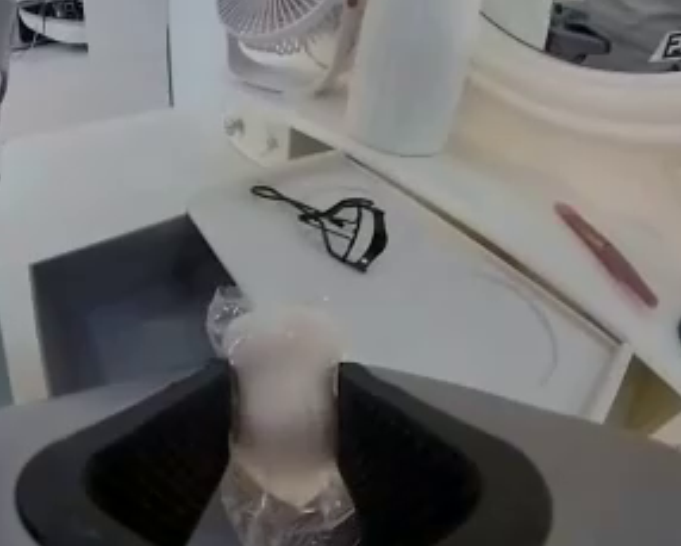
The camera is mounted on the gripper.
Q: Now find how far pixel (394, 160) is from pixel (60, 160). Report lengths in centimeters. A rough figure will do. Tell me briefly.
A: They're about 40 centimetres apart.
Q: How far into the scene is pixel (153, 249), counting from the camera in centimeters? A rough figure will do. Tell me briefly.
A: About 22 centimetres.
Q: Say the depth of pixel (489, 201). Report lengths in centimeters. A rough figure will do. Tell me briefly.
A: Close to 25 centimetres.
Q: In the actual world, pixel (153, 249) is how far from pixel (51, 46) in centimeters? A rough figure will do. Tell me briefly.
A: roughly 118 centimetres
